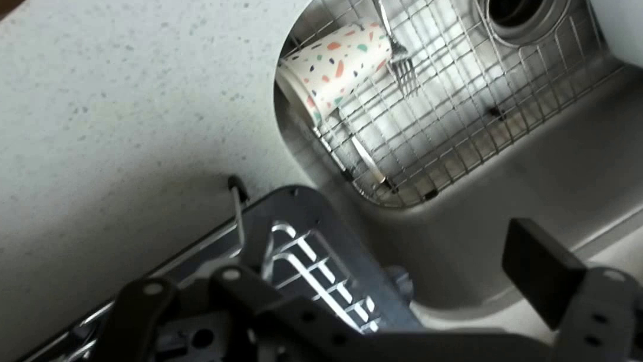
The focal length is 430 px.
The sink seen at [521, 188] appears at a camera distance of 61.2 centimeters.
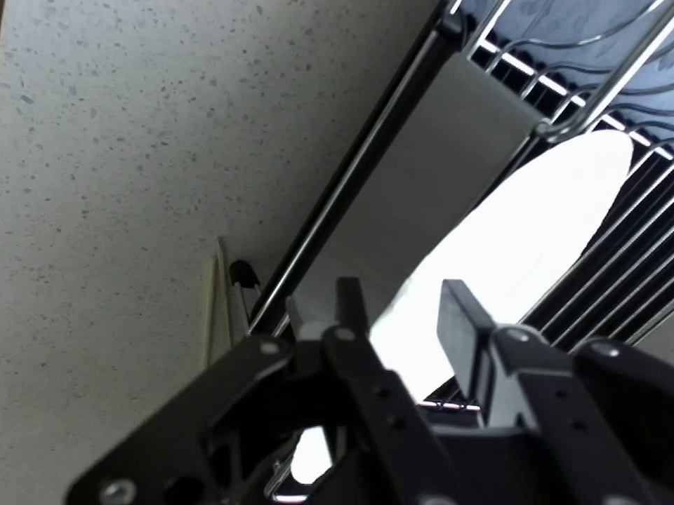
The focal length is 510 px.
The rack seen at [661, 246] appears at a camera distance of 35.5 centimeters.
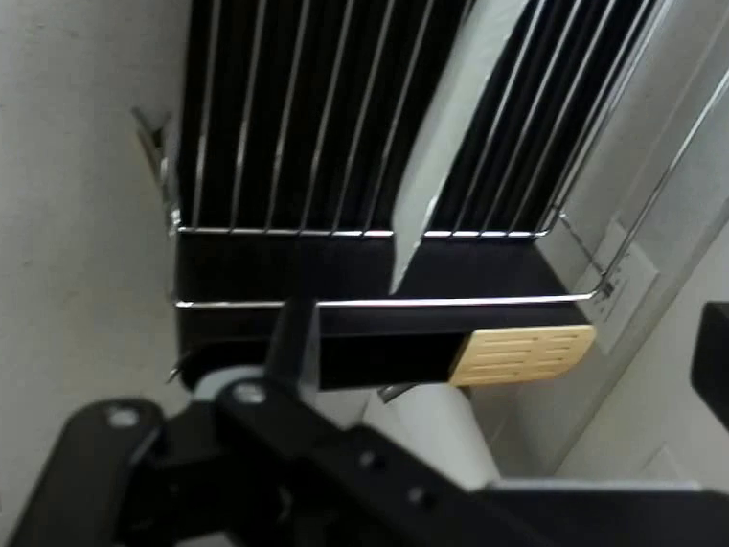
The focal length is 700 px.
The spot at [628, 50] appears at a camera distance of 47.9 centimeters.
